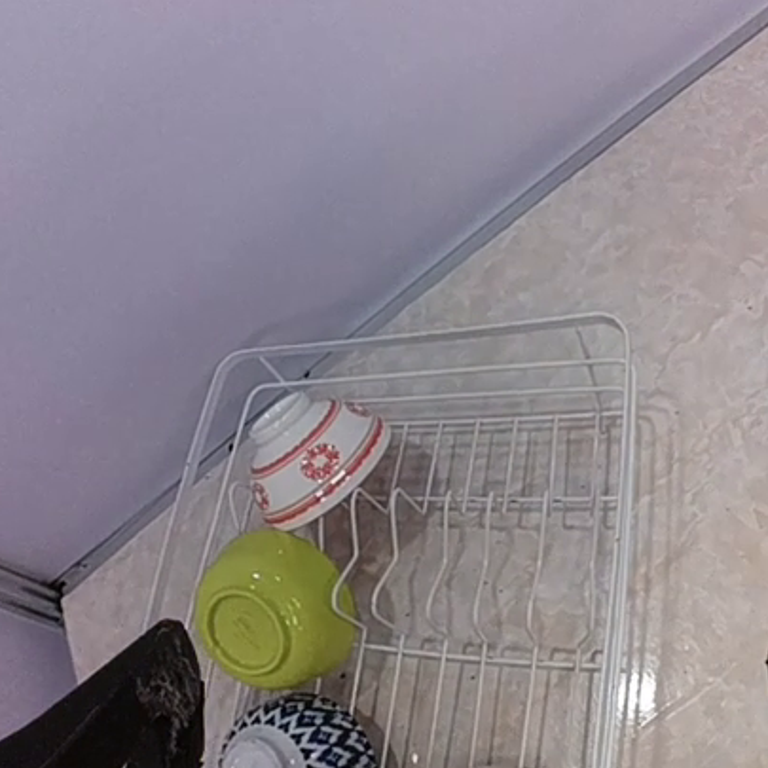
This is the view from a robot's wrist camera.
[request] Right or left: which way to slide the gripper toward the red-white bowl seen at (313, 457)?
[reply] The red-white bowl seen at (313, 457) lies to the gripper's left.
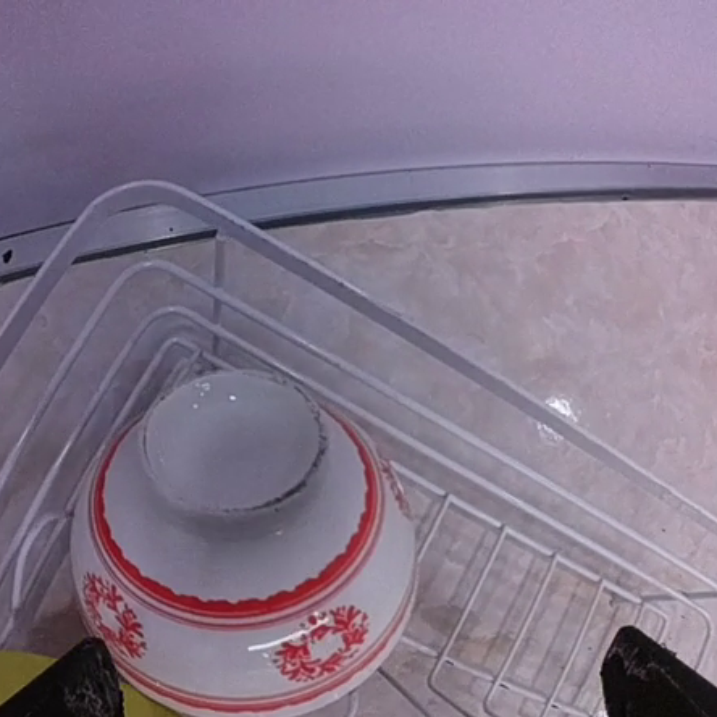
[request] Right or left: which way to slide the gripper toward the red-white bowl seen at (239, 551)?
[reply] The red-white bowl seen at (239, 551) lies to the gripper's left.
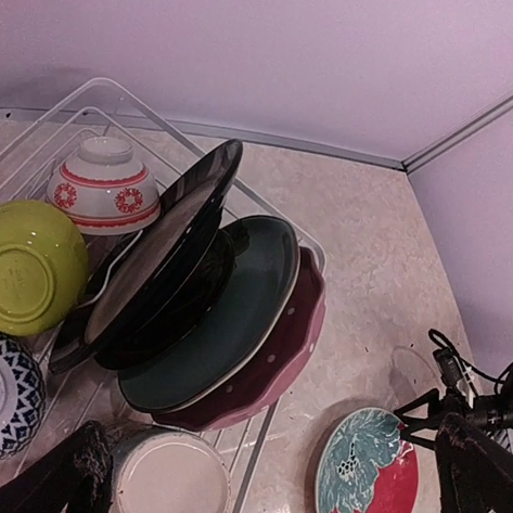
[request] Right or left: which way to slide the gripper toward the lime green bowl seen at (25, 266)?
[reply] The lime green bowl seen at (25, 266) lies to the gripper's left.
